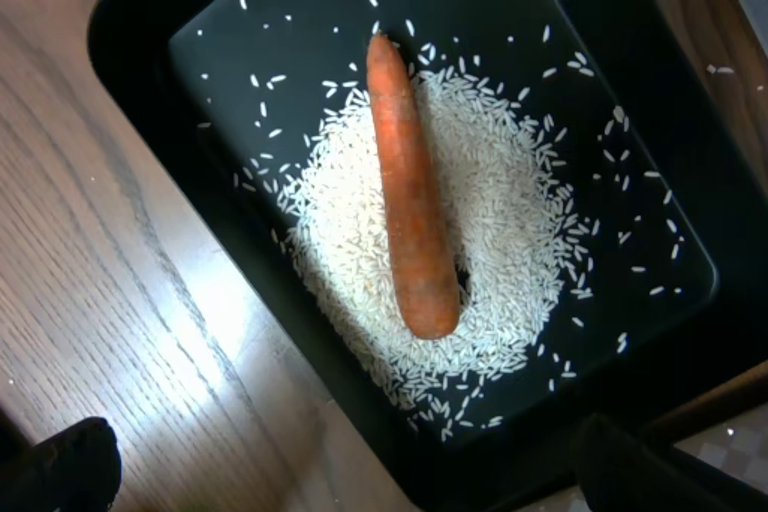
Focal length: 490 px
Input: Give the lateral move that would center the gripper on the carrot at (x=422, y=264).
Output: 1.4 inches right
Input: I need the distance from the fingertips to the black tray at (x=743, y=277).
Output: around 8.6 inches
Input: fingertips to the carrot, forward component along the approach axis only?
Output: around 4.7 inches
